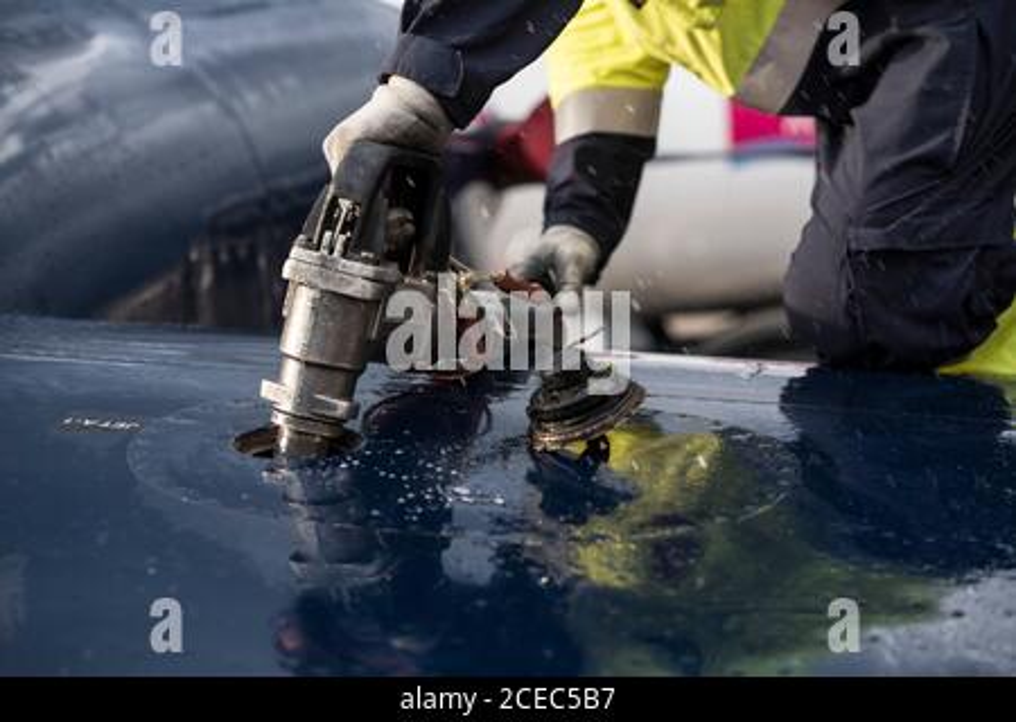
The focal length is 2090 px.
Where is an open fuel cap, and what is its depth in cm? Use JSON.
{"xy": [576, 409], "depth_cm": 168.7}
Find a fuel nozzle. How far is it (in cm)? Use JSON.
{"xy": [351, 287], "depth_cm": 158.2}
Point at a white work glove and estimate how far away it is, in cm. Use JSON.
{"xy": [393, 122], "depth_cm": 166.9}
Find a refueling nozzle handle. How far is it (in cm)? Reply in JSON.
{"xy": [382, 195], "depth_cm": 161.1}
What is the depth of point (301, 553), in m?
1.468
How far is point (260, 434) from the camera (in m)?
1.709
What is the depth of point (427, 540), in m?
1.497
